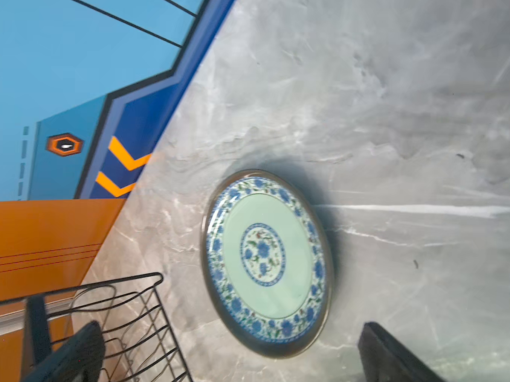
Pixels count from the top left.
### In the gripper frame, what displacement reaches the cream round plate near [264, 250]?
The gripper should go 3.0 cm to the right, 6.7 cm down and 12.8 cm forward.

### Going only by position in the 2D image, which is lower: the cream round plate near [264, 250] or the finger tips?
The finger tips are lower in the 2D image.

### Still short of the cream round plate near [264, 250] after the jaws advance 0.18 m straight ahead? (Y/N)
N

